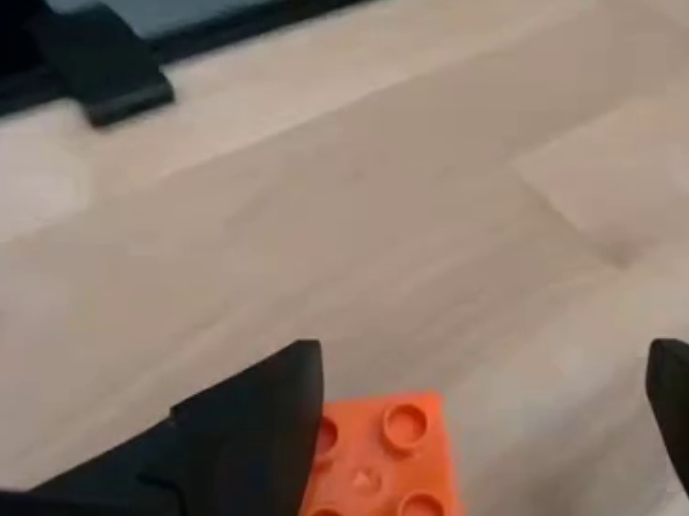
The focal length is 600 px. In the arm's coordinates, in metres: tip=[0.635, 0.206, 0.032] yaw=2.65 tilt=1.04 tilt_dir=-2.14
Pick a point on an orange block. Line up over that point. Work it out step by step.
Orange block: at (374, 492)
Spot straight below the gripper: (465, 424)
Gap right in the picture ~ -0.019 m
Gap up in the picture ~ -0.022 m
Picture right, in the arm's axes = (cos(yaw), sin(yaw)) = (cos(2.65), sin(2.65)) = (-0.882, 0.472)
Picture up, in the arm's axes = (-sin(yaw), cos(yaw)) = (-0.472, -0.882)
Move = gap right * picture right + gap up * picture up = -0.019 * (-0.882, 0.472) + (-0.022) * (-0.472, -0.882) = (0.027, 0.010) m
New position = tip + move = (0.635, 0.206) + (0.027, 0.010) = (0.662, 0.216) m
Distance to move = sqrt(0.027**2 + 0.010**2) = 0.029 m
Lined up to begin with (within 0.02 m)? 0.029 >= 0.02, so no
